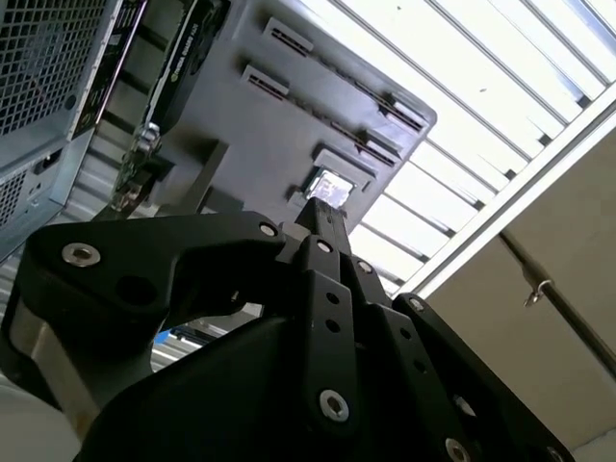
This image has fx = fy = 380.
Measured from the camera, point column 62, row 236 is 0.071 meters away.
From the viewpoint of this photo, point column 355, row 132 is 0.327 meters away.
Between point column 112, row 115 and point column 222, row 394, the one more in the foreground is point column 222, row 394.
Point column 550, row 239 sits 1.425 meters from the camera.
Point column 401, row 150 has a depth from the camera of 0.336 meters.
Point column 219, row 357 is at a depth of 0.070 meters.
